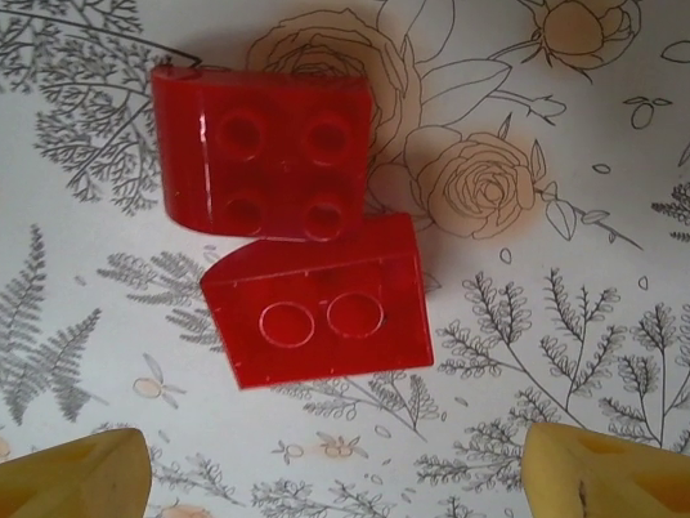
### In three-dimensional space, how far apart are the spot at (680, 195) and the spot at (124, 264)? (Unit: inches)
5.6 inches

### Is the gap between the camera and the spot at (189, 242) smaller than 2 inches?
no

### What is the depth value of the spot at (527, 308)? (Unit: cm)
13.8 centimetres

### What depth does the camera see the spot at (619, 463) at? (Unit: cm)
7.4 centimetres

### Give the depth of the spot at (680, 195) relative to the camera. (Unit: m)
0.121 metres

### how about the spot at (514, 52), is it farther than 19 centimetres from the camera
no

